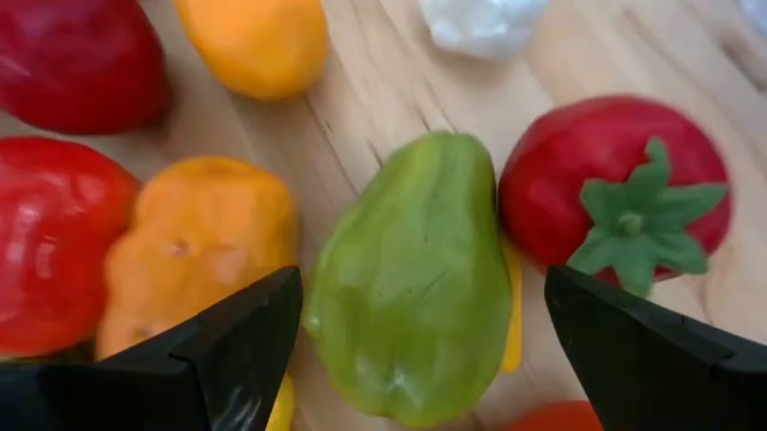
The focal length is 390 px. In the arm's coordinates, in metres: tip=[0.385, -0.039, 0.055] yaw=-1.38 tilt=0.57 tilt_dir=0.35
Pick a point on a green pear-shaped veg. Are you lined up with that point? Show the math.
Green pear-shaped veg: at (409, 307)
Where the gripper would land: (425, 284)
Offset right in the image ~ -0.004 m
Offset up in the image ~ -0.006 m
Image right, in the arm's axes = (cos(yaw), sin(yaw)) = (cos(-1.38), sin(-1.38)) = (0.190, -0.982)
Image up, in the arm's axes = (-sin(yaw), cos(yaw)) = (0.982, 0.190)
Move = offset right * image right + offset up * image up = -0.004 * (0.190, -0.982) + (-0.006) * (0.982, 0.190) = (-0.007, 0.003) m
New position = tip + move = (0.385, -0.039) + (-0.007, 0.003) = (0.378, -0.036) m
Length of the move = sqrt((-0.007)**2 + 0.003**2) = 0.008 m
Lined up (within 0.02 m)? 0.008 < 0.02, so yes
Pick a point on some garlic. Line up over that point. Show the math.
Garlic: at (481, 29)
Where the gripper would land: (425, 284)
Offset right in the image ~ 0.024 m
Offset up in the image ~ 0.099 m
Image right, in the arm's axes = (cos(yaw), sin(yaw)) = (cos(-1.38), sin(-1.38)) = (0.190, -0.982)
Image up, in the arm's axes = (-sin(yaw), cos(yaw)) = (0.982, 0.190)
Move = offset right * image right + offset up * image up = 0.024 * (0.190, -0.982) + 0.099 * (0.982, 0.190) = (0.102, -0.005) m
New position = tip + move = (0.385, -0.039) + (0.102, -0.005) = (0.487, -0.044) m
Length of the move = sqrt(0.102**2 + (-0.005)**2) = 0.102 m
Lined up before moving (within 0.02 m)? 0.102 >= 0.02, so no
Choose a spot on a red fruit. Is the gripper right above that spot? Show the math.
Red fruit: at (84, 84)
Where the gripper would land: (425, 284)
Offset right in the image ~ -0.129 m
Offset up in the image ~ 0.077 m
Image right, in the arm's axes = (cos(yaw), sin(yaw)) = (cos(-1.38), sin(-1.38)) = (0.190, -0.982)
Image up, in the arm's axes = (-sin(yaw), cos(yaw)) = (0.982, 0.190)
Move = offset right * image right + offset up * image up = -0.129 * (0.190, -0.982) + 0.077 * (0.982, 0.190) = (0.051, 0.141) m
New position = tip + move = (0.385, -0.039) + (0.051, 0.141) = (0.436, 0.102) m
Length of the move = sqrt(0.051**2 + 0.141**2) = 0.150 m
Lined up (within 0.02 m)? 0.150 >= 0.02, so no
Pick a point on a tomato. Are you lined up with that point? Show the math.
Tomato: at (616, 189)
Where the gripper would land: (425, 284)
Offset right in the image ~ 0.053 m
Offset up in the image ~ 0.025 m
Image right, in the arm's axes = (cos(yaw), sin(yaw)) = (cos(-1.38), sin(-1.38)) = (0.190, -0.982)
Image up, in the arm's axes = (-sin(yaw), cos(yaw)) = (0.982, 0.190)
Move = offset right * image right + offset up * image up = 0.053 * (0.190, -0.982) + 0.025 * (0.982, 0.190) = (0.035, -0.047) m
New position = tip + move = (0.385, -0.039) + (0.035, -0.047) = (0.420, -0.086) m
Length of the move = sqrt(0.035**2 + (-0.047)**2) = 0.059 m
Lined up (within 0.02 m)? 0.059 >= 0.02, so no
